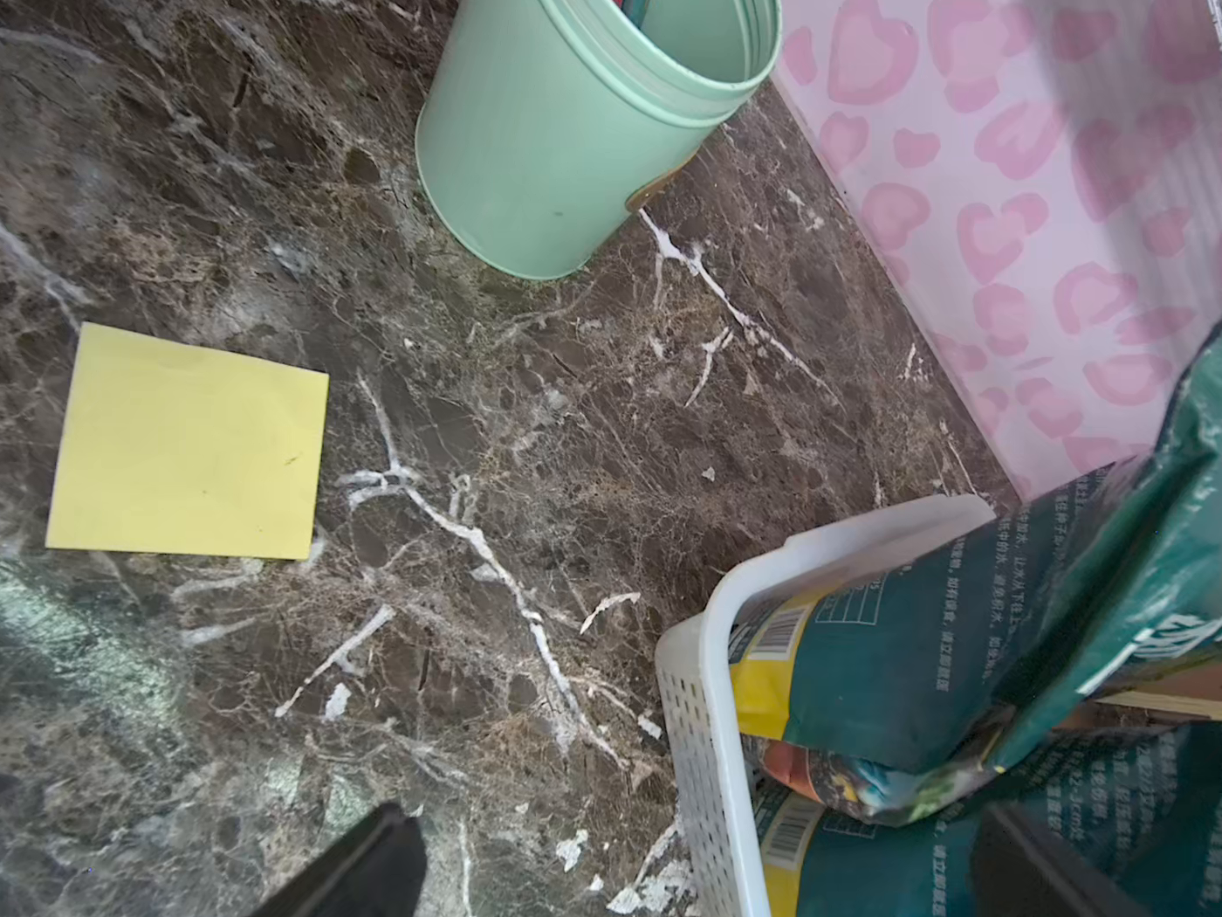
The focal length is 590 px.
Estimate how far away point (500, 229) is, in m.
0.291
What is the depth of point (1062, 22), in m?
0.392
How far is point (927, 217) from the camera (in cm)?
51.7
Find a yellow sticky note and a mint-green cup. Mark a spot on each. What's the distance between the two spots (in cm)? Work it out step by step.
Yellow sticky note: pixel (189, 446), depth: about 23.0 cm
Mint-green cup: pixel (573, 104), depth: about 21.8 cm
Gap in the image plane: about 19.4 cm
Depth gap = 23.0 - 21.8 = 1.2 cm
Total distance = sqrt(gap in the image plane^2 + depth gap^2) = sqrt(19.4^2 + 1.2^2) = 19.4 cm
